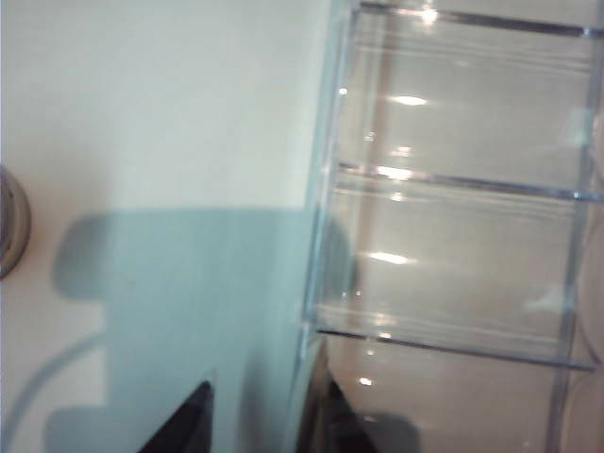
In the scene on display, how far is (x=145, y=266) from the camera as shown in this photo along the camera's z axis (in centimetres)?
12.1

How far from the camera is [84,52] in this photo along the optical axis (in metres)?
0.124

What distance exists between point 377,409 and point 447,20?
109 mm

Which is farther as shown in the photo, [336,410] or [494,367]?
[494,367]

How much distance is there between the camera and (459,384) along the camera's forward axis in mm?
116

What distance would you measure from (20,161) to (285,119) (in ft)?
0.254

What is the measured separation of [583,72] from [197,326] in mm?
128

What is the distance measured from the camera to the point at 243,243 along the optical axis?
4.75 inches

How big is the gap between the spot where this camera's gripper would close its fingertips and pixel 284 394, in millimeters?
25

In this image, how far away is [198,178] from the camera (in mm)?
122

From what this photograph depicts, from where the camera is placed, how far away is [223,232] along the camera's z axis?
121 millimetres

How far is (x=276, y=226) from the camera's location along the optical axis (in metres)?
0.120

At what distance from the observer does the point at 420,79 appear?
120mm

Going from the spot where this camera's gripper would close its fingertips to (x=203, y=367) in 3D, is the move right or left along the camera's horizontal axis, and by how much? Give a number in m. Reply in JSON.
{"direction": "left", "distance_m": 0.020}

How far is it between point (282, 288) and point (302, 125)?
1.82 inches

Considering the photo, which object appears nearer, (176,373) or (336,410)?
(336,410)

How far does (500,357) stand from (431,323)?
0.066ft

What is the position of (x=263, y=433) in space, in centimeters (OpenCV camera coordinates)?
(-1.3, 5.7, 11.8)

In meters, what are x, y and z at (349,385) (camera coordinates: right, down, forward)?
(0.011, 0.043, 0.117)

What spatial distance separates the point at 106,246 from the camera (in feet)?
0.401

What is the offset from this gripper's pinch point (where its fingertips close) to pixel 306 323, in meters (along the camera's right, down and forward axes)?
(0.008, -0.011, 0.024)

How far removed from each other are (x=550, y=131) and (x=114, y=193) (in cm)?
12.3

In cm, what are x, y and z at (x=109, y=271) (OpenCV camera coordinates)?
(-5.7, 1.2, 12.2)
